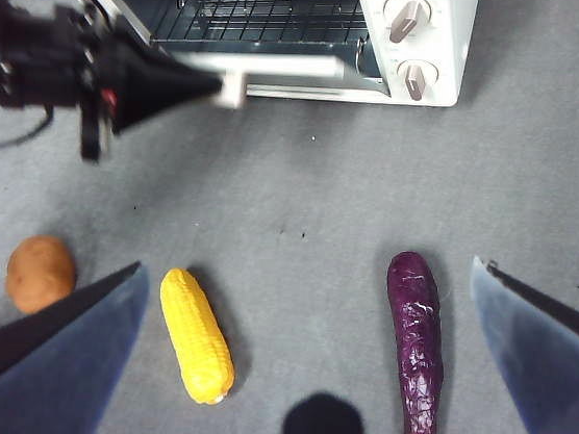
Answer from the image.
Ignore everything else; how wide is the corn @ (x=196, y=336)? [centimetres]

I'd estimate 4.3 cm.

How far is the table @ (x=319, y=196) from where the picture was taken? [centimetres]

About 48.7 cm.

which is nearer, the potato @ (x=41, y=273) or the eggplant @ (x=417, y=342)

Looks like the eggplant.

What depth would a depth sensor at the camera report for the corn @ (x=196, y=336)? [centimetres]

41.4 cm or so.

